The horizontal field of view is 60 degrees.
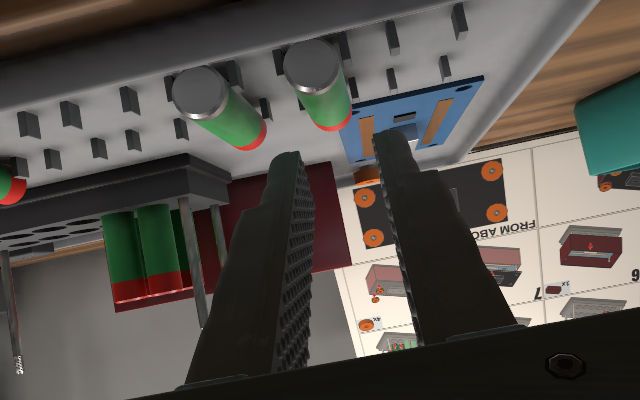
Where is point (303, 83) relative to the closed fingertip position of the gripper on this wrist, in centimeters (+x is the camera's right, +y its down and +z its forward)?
(-1.4, -2.6, -3.1)

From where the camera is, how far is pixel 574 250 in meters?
0.57

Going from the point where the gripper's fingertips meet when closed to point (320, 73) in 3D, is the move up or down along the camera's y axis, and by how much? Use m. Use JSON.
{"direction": "up", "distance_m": 0.029}

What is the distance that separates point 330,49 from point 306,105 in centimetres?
2.8

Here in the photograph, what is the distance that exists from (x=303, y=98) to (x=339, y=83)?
0.043ft

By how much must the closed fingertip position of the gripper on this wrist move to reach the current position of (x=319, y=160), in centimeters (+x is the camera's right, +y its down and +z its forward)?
(-0.9, -1.8, 20.0)

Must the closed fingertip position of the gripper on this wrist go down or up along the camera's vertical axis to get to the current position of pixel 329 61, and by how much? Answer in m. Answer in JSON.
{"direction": "up", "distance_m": 0.033}

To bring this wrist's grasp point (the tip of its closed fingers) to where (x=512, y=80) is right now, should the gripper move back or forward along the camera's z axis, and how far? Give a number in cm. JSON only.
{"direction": "forward", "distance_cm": 5.6}

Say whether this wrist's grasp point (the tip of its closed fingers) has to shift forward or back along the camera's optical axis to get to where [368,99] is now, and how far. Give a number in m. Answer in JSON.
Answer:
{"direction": "forward", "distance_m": 0.061}

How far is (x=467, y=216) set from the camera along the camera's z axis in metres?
0.55

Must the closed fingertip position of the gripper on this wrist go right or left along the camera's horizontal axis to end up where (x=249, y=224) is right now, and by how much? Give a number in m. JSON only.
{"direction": "left", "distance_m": 0.028}

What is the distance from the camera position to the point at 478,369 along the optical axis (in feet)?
0.23

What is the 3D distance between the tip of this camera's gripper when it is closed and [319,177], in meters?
0.21

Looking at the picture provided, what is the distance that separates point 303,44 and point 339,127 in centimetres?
6.2

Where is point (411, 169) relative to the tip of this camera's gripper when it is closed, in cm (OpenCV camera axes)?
(1.8, 0.2, -4.5)

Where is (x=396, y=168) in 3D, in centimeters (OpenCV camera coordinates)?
(2.3, -0.9, 16.5)

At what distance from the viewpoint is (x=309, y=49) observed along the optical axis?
0.18 metres

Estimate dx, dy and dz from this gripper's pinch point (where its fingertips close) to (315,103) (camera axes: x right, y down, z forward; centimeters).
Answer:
(-1.0, -2.2, -1.6)

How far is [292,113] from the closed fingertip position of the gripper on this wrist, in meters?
0.07

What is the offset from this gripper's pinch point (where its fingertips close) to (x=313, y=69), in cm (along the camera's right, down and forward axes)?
(-1.0, -3.1, -3.1)
